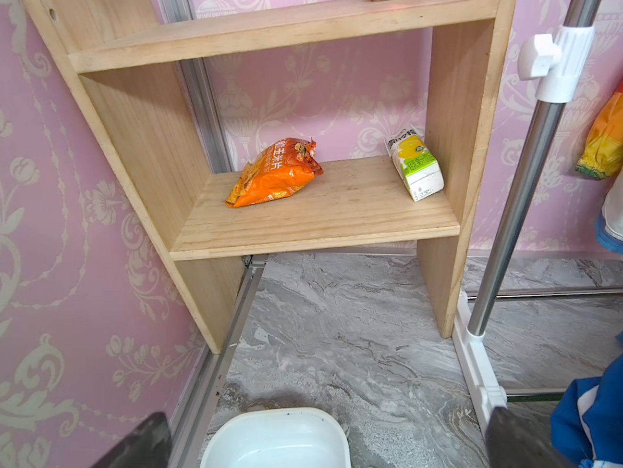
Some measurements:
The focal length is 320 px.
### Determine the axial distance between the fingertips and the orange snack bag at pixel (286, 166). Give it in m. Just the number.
0.377

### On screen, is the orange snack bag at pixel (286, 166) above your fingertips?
yes

